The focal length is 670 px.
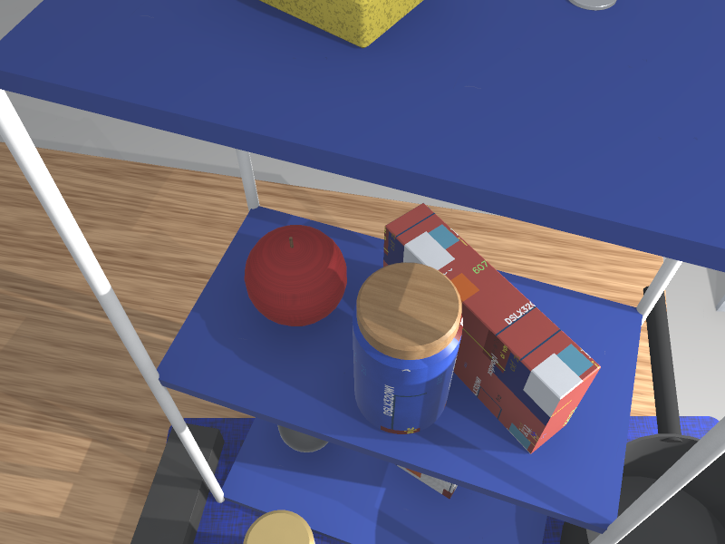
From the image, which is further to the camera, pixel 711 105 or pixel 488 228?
pixel 488 228

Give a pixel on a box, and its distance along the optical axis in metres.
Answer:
(498, 334), 0.433 metres

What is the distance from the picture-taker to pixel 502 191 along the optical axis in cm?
24.0

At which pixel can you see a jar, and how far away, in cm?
[405,345], 39.0 cm

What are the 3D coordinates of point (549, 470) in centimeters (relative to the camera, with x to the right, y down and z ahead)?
(13.2, 14.0, 47.5)

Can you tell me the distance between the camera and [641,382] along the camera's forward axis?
84.6cm

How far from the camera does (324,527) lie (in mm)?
734

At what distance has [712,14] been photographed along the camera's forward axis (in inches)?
11.89

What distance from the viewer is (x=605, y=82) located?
275 mm

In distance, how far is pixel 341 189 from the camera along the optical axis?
6.863 ft

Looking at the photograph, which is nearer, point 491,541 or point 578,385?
point 578,385

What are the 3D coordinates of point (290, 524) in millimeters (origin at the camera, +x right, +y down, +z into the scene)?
(-67, 235, 628)

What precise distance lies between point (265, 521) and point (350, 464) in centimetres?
16.4

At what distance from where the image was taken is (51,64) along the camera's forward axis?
28.4 centimetres

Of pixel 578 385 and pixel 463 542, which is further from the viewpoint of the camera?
pixel 463 542

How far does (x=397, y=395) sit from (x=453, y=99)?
222 millimetres

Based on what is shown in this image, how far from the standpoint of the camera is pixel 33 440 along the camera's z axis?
2.642 feet

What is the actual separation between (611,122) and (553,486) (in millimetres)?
295

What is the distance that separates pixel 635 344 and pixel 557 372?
0.151m
